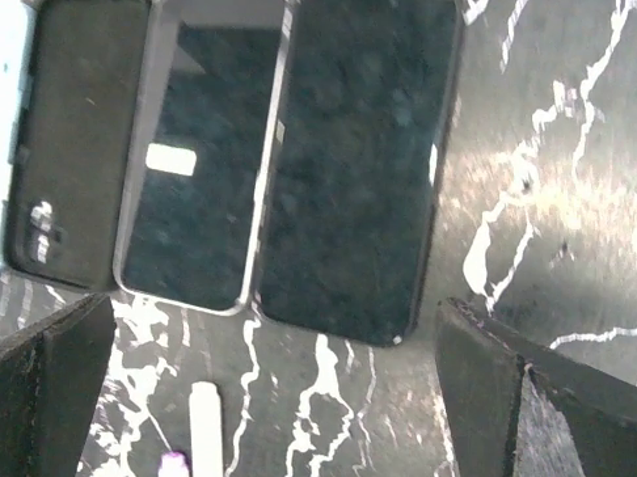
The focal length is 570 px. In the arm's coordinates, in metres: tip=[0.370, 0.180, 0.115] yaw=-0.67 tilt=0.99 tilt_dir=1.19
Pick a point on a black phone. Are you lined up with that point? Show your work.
Black phone: pixel (374, 53)
Spot straight below the gripper: (367, 295)
Gap right in the picture ≈ 0.006 m
Gap up in the picture ≈ 0.098 m
Picture right, in the arm's axes = (cos(yaw), sin(yaw)) = (cos(-0.67), sin(-0.67)) = (0.784, -0.621)
Picture up, in the arm's axes = (-sin(yaw), cos(yaw)) = (0.621, 0.784)
Move = gap right × picture right + gap up × picture up = 0.006 × (0.784, -0.621) + 0.098 × (0.621, 0.784) = (0.066, 0.073) m
New position = tip + move = (0.370, 0.180) + (0.066, 0.073) = (0.436, 0.253) m
Distance to move = √(0.066² + 0.073²) = 0.098 m
Lined up (within 0.02 m)? 0.098 ≥ 0.02, so no
